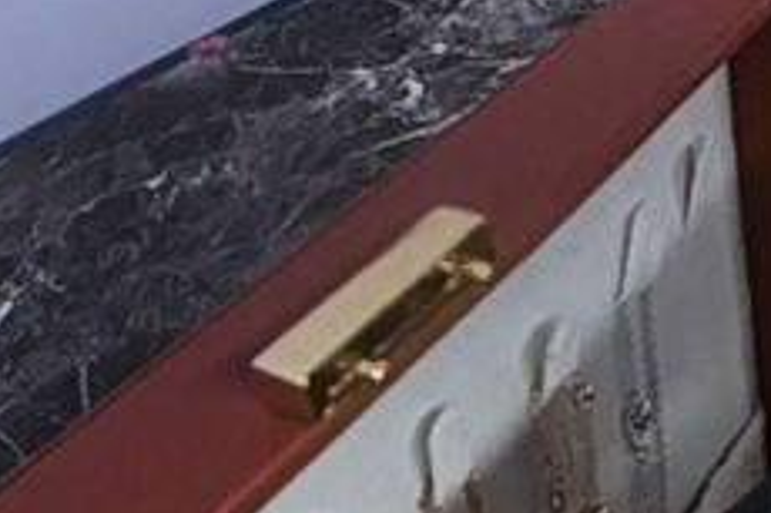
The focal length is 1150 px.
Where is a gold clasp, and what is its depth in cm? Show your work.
Location: (373, 326)
Endpoints: (349, 282), (414, 360)
Span in the image = sqrt((414 - 349)**2 + (360 - 282)**2) = 102 px
True span ~ 1.1 cm
Depth = focal length * true span / span in the image = 1150 * 1.1 / 102 = 12.4 cm
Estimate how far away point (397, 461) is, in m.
0.16
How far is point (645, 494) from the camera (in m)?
0.22
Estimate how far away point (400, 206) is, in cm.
14.9
